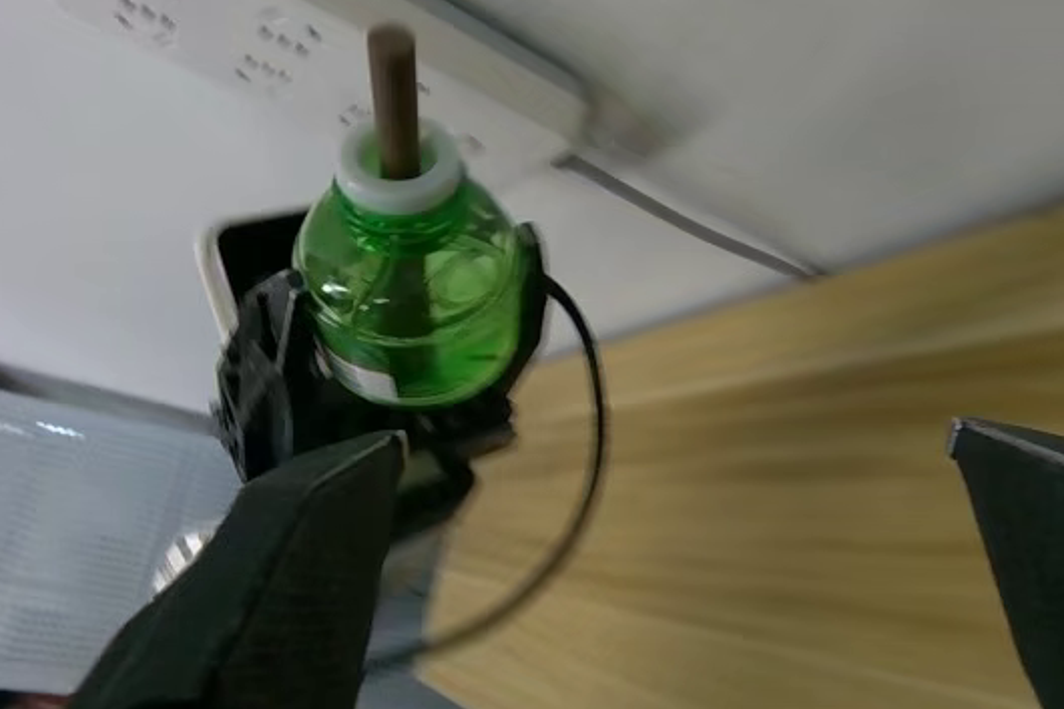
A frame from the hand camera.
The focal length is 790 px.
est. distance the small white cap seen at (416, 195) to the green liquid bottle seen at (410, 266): 0.016 m.
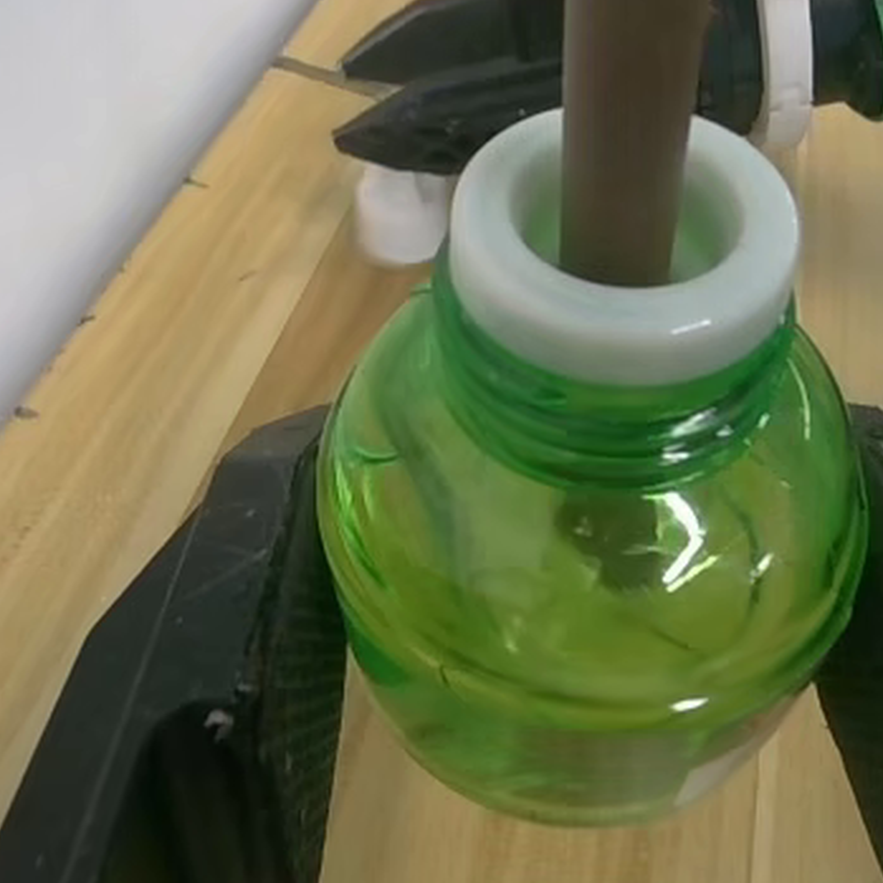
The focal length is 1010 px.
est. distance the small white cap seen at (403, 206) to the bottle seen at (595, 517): 0.223 m.
